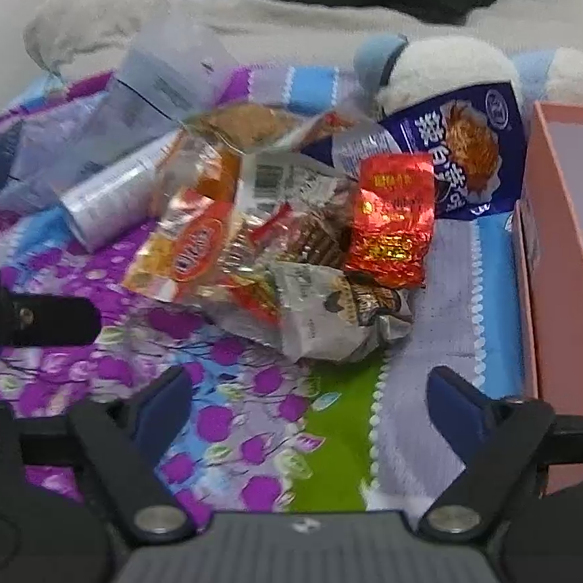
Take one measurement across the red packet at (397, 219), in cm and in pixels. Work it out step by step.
Real size ≈ 5.8 cm
Endpoints: (353, 212), (433, 225)
Size in the image = √((433 - 353)² + (225 - 212)²) = 81 px
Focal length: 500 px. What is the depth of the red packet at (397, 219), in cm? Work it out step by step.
Depth = focal length × real size / size in the image = 500 × 5.8 / 81 = 35.8 cm
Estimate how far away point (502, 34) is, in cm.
58.4
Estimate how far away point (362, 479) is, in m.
0.253
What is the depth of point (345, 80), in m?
0.534
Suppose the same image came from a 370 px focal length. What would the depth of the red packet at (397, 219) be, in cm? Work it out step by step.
Depth = focal length × real size / size in the image = 370 × 5.8 / 81 = 26.5 cm
